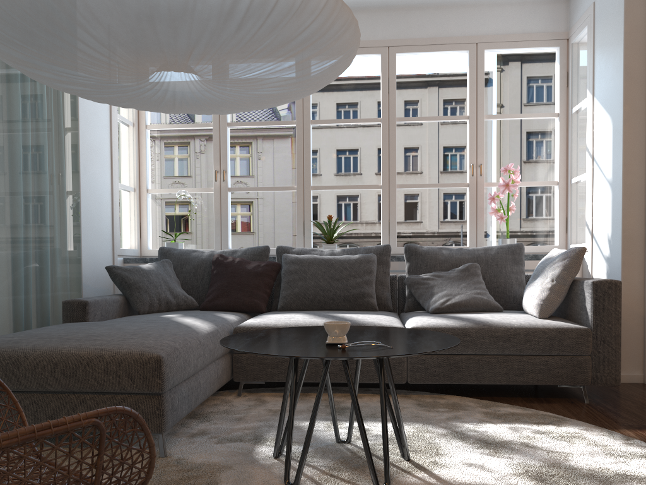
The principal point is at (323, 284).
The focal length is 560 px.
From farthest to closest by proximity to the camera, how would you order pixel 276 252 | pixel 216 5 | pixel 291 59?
pixel 276 252, pixel 291 59, pixel 216 5

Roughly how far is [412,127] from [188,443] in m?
58.1

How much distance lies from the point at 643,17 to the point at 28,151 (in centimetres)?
371

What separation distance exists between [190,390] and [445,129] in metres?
57.4

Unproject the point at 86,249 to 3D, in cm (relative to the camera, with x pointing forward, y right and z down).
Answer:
(380, -161, -24)

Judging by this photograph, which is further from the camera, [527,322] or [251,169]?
[251,169]

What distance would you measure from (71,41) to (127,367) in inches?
44.9

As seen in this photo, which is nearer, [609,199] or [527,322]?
[527,322]

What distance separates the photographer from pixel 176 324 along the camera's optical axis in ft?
9.29

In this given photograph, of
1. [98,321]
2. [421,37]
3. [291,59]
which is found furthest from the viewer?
[421,37]

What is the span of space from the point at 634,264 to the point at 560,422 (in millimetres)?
1415

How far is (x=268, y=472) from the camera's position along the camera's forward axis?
6.42 feet

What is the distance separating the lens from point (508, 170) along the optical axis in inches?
163

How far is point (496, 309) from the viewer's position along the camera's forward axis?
11.3 ft

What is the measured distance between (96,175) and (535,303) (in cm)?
303

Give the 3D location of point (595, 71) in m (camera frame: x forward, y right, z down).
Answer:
(3.82, 1.86, -1.46)

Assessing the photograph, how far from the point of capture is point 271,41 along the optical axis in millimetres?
1878

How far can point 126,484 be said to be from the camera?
123cm

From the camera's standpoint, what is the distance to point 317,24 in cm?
187

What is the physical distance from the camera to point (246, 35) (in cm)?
182

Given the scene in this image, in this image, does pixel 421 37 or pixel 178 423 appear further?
pixel 421 37

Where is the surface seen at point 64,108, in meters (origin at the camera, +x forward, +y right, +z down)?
(3.53, -1.64, -1.11)

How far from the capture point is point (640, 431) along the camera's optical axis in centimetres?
245
